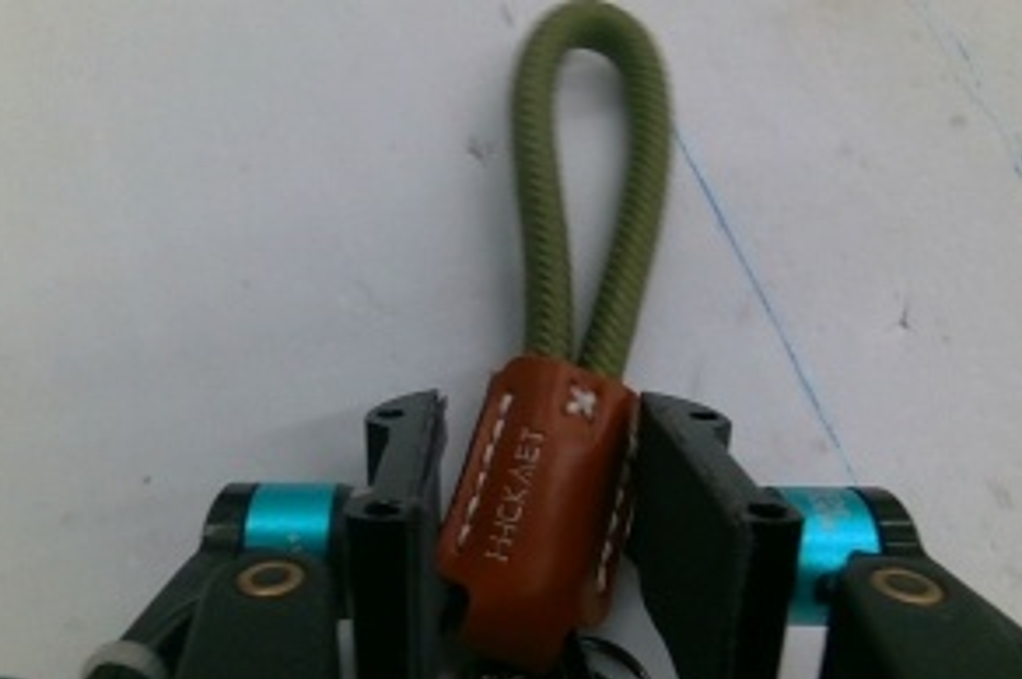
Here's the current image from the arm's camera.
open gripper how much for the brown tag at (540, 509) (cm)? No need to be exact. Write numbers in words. Two centimetres
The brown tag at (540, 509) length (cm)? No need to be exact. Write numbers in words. Four centimetres
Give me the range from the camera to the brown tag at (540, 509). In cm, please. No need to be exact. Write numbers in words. Nine centimetres
